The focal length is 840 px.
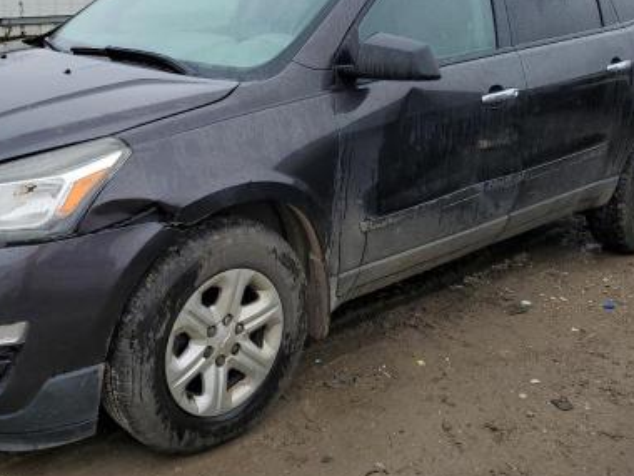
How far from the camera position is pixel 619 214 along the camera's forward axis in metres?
4.82

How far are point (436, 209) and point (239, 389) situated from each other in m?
1.15

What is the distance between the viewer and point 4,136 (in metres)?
2.42

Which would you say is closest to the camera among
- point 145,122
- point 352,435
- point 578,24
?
point 145,122

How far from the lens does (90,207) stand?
2367mm

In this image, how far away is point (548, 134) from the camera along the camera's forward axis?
13.1 ft

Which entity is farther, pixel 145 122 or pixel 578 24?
pixel 578 24

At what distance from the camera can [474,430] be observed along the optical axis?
10.4ft

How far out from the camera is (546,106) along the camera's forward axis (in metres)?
3.94

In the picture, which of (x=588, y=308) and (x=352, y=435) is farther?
(x=588, y=308)

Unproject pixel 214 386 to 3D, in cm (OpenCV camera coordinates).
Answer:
(-34, 49, 281)

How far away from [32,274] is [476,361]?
2070mm

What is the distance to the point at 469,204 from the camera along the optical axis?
3680mm

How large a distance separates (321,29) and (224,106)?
1.85 ft

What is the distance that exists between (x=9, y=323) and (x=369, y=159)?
4.73 feet

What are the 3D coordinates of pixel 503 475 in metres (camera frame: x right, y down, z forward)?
(0.62, 0.79, 2.93)

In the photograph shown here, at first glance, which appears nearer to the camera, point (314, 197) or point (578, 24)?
point (314, 197)

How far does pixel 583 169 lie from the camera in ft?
14.3

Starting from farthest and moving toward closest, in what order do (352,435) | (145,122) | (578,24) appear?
(578,24) → (352,435) → (145,122)

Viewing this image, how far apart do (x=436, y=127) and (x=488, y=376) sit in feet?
3.45

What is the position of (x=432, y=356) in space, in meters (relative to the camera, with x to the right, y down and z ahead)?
(0.49, 0.50, 3.70)

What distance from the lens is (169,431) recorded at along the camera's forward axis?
2.72 m

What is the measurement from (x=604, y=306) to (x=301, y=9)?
2277 mm
